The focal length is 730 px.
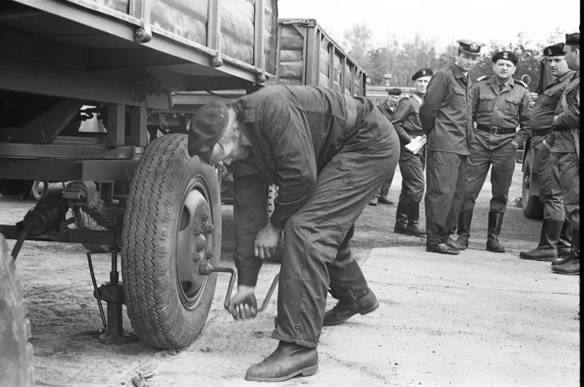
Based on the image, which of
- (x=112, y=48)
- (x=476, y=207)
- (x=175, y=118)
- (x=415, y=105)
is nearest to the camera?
(x=112, y=48)

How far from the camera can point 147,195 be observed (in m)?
3.31

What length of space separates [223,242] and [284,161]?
4.44 metres

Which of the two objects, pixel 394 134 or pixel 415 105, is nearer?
pixel 394 134

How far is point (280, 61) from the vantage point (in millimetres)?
7133

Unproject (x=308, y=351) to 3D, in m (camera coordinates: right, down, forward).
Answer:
(0.08, 0.73, 3.39)

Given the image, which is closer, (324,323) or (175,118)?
(324,323)

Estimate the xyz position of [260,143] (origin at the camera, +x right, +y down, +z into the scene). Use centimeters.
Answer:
(-14, -22, 323)

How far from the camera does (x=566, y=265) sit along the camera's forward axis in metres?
6.60

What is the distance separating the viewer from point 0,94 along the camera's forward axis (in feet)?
12.0

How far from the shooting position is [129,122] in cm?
421

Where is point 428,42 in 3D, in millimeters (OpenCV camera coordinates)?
(8692, -9629, 46688)

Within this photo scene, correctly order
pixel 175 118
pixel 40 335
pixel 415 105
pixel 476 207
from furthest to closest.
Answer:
pixel 476 207
pixel 415 105
pixel 175 118
pixel 40 335

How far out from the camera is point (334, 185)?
351 centimetres

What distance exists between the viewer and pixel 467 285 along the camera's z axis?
5.79 meters

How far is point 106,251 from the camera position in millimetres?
6441

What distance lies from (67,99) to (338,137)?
1302mm

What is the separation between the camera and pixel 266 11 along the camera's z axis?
14.3 feet

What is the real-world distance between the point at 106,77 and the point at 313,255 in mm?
1320

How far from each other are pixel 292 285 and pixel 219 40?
4.04ft

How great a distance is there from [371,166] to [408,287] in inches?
86.3

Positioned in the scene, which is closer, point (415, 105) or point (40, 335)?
point (40, 335)

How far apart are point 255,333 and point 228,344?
0.27 metres
